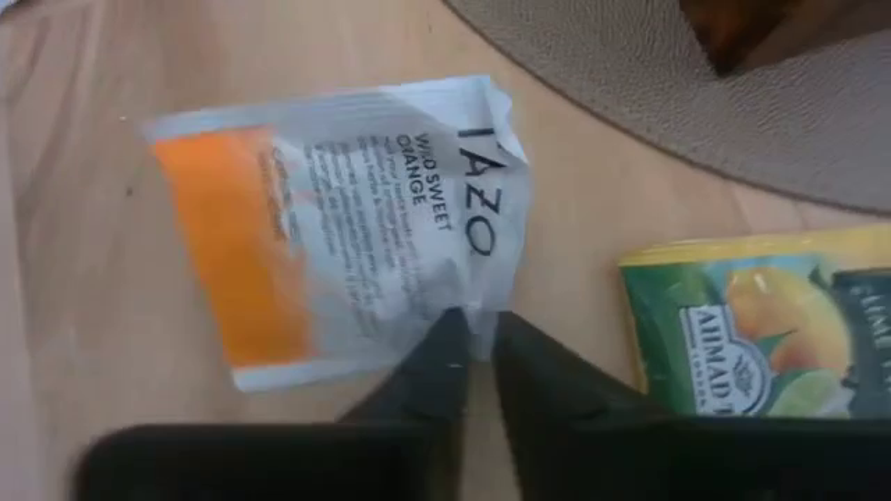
A grasp on the orange-and-white tea sachet at 334,221 requires a jaw opening of about 0.073 m.
